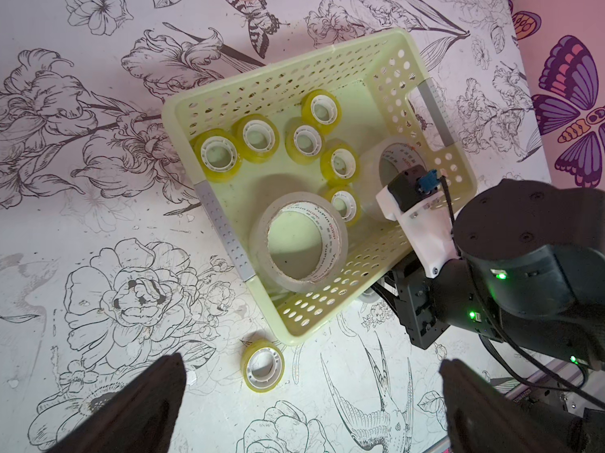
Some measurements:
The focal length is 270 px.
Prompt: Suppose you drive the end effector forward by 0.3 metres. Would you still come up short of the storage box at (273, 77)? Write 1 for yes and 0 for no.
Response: 0

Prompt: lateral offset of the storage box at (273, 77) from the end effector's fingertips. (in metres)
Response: 0.035 metres to the left.

